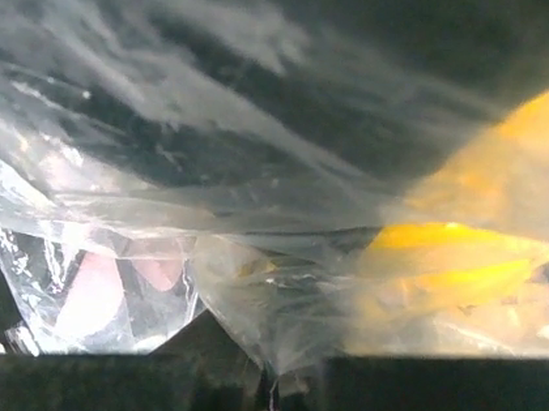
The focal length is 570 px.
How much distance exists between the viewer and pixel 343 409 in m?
0.03

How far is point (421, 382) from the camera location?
33 millimetres

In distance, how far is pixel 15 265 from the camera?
0.21 m

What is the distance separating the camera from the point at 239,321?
0.304ft

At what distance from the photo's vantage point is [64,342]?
0.666ft

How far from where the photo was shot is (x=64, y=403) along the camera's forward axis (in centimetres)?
3.2

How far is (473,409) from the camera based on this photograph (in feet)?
0.10

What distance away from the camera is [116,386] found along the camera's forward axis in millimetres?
33
